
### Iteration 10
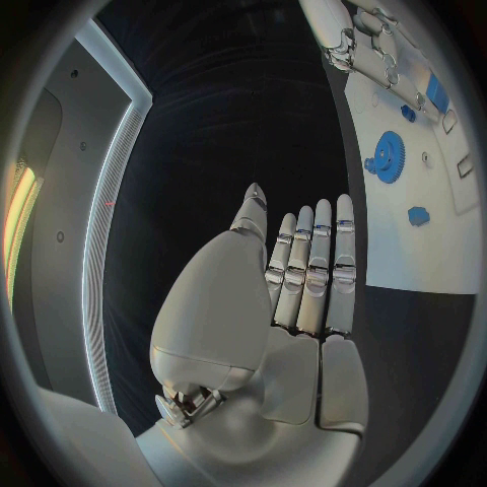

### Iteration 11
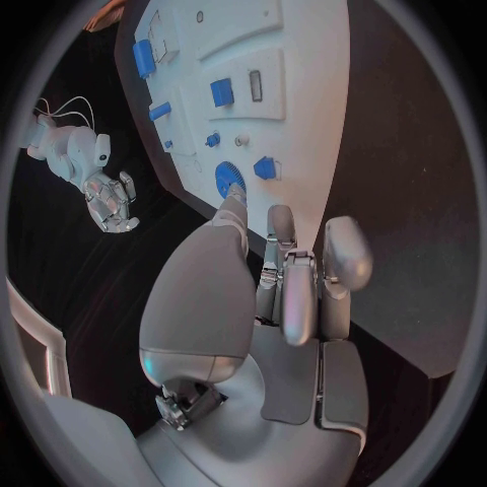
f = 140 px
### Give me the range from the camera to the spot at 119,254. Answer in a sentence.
From where the picture was taken, the spot at 119,254 is about 78.2 cm away.

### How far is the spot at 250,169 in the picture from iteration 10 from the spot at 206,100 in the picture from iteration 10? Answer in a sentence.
The distance of the spot at 250,169 in the picture from iteration 10 from the spot at 206,100 in the picture from iteration 10 is about 61.4 cm.

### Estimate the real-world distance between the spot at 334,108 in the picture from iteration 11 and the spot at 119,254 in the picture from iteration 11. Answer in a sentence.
The spot at 334,108 in the picture from iteration 11 and the spot at 119,254 in the picture from iteration 11 sit about 123.4 cm from each other.

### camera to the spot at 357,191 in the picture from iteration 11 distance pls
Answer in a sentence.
The spot at 357,191 in the picture from iteration 11 lies at roughly 10.9 cm from the camera.

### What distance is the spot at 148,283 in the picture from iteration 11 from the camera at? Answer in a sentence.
Along the camera's viewing axis, the spot at 148,283 in the picture from iteration 11 is 69.0 cm out.

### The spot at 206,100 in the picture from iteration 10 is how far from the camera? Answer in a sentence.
Relative to the camera, the spot at 206,100 in the picture from iteration 10 sits at a depth of 77.3 cm.

